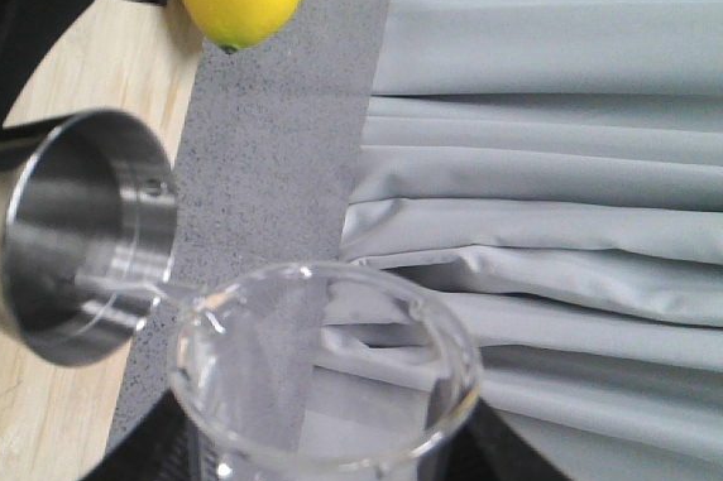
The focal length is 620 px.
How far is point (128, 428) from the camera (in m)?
0.359
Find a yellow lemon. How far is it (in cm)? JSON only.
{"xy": [240, 4], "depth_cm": 28.0}
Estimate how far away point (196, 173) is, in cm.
38.0
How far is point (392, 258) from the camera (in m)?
0.604
